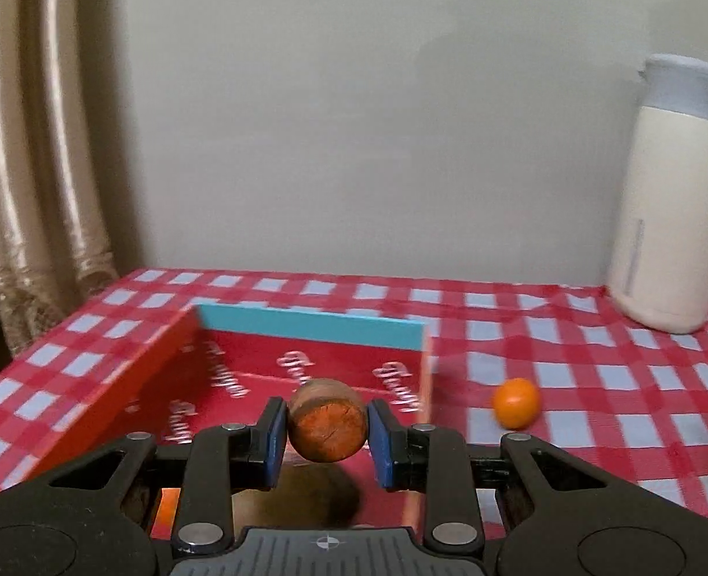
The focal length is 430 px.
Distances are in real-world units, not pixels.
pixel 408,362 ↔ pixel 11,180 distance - 51.3 centimeters
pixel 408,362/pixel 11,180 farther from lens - pixel 11,180
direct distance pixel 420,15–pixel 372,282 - 30.4 centimeters
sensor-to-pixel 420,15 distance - 40.0 centimeters
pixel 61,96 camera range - 42.0 centimeters
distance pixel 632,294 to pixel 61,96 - 69.5 centimeters
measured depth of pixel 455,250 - 50.1 centimeters
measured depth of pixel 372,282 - 47.0 centimeters
